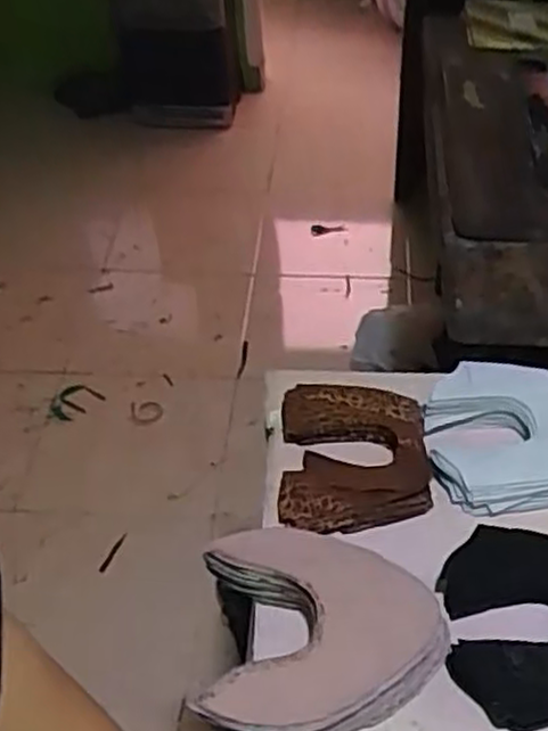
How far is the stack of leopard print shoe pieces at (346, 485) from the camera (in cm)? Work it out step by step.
Opposite edges: (282, 473), (432, 474)
True span ≈ 13.6 cm
Span in the image = √((432 - 282)² + (474 - 473)²) = 150 px
Focal length ≈ 840 px
Depth = focal length · true span / span in the image = 840 · 13.6 / 150 = 76.2 cm
